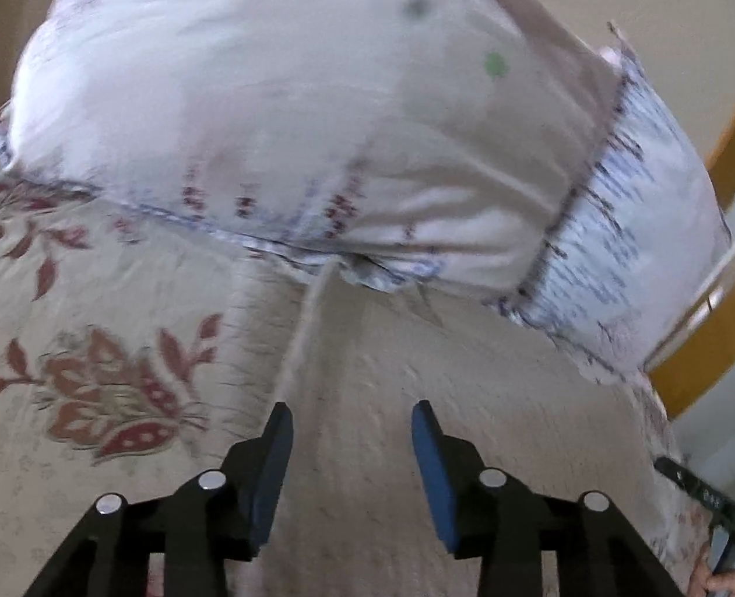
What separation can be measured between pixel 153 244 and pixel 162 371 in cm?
10.7

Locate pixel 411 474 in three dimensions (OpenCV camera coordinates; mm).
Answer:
(25, 96, 179)

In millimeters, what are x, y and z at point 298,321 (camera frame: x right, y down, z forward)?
(-41, 14, 211)

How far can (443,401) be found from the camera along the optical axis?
0.783 feet

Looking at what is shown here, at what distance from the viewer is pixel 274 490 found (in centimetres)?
8.5

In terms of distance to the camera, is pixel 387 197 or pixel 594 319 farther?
pixel 594 319

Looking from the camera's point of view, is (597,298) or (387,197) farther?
(597,298)

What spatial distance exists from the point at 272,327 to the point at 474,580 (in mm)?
184

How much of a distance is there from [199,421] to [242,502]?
4.02 inches

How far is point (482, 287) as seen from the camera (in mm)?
319

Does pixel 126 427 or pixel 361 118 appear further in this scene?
pixel 361 118

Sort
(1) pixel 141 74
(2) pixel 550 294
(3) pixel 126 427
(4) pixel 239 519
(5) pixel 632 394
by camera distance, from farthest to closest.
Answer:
(5) pixel 632 394, (2) pixel 550 294, (1) pixel 141 74, (3) pixel 126 427, (4) pixel 239 519

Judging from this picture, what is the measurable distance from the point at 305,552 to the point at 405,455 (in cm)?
8.3

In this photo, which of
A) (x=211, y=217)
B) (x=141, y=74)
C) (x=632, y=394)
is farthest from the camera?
(x=632, y=394)

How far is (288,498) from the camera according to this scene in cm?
13.7

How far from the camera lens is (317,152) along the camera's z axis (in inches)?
8.34

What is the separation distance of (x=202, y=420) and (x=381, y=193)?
0.597ft

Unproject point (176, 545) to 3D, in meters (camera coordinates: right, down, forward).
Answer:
(-0.037, 0.048, 0.051)

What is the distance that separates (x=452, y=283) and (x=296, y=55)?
220 mm

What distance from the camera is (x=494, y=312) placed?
347mm

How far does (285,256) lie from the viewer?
278 millimetres

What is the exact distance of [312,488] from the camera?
0.15 meters

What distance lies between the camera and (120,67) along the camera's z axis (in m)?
0.15
